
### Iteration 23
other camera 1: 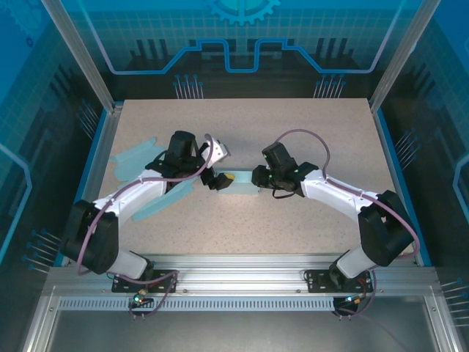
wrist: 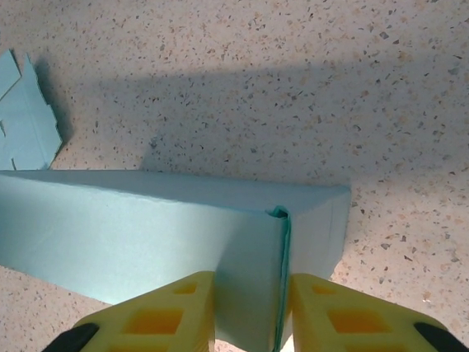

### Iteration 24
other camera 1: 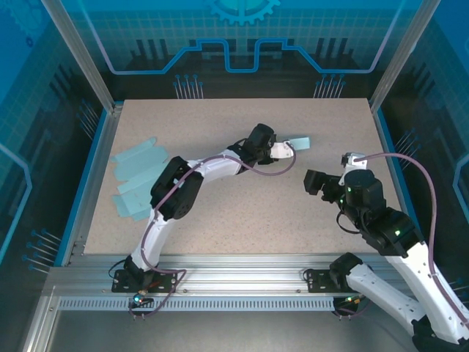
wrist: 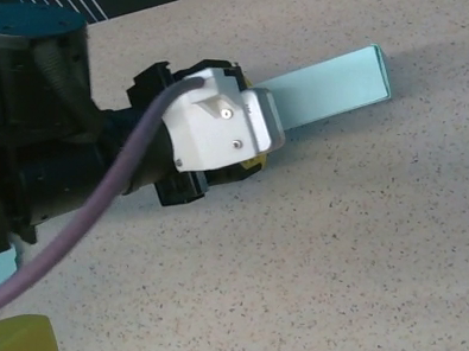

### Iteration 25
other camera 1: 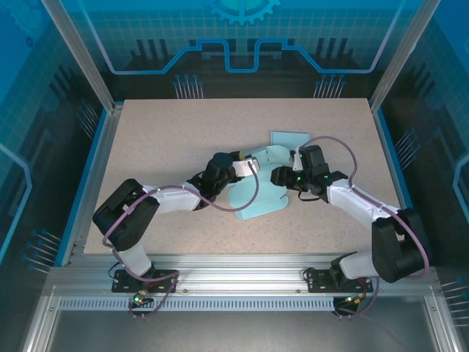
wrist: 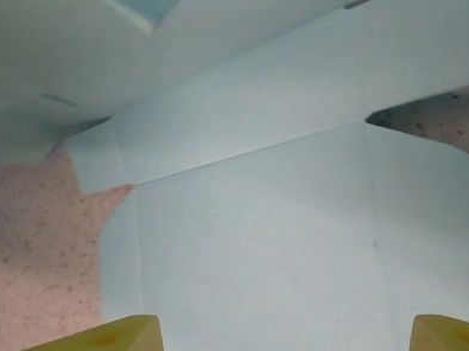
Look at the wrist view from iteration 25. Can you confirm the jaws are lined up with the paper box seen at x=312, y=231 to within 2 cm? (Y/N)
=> N
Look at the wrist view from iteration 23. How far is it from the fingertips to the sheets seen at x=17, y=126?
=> Around 32.3 cm to the sheets seen at x=17, y=126.
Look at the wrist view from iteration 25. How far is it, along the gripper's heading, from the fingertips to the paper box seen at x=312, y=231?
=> 9.0 cm from the fingertips.
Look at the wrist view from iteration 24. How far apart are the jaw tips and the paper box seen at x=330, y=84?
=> About 32.3 cm from the paper box seen at x=330, y=84.
